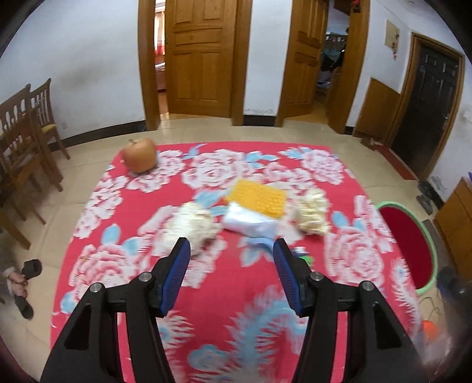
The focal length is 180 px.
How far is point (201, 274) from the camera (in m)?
0.193
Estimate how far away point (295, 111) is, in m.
2.090
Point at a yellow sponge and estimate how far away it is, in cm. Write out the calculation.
Location: (266, 200)
Opposite edges: (232, 189), (284, 206)
Apparent span = √((284 - 232)² + (206 - 189)²) = 55 px
Physical span ≈ 8.2 cm
Distance from the camera = focal length · physical span / apparent span = 180 · 8.2 / 55 = 26.8 cm
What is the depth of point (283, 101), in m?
1.626
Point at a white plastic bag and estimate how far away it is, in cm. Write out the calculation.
Location: (248, 222)
Opposite edges: (226, 213), (276, 235)
Apparent span = √((276 - 226)² + (235 - 213)²) = 55 px
Physical span ≈ 6.8 cm
Distance from the camera = focal length · physical span / apparent span = 180 · 6.8 / 55 = 22.3 cm
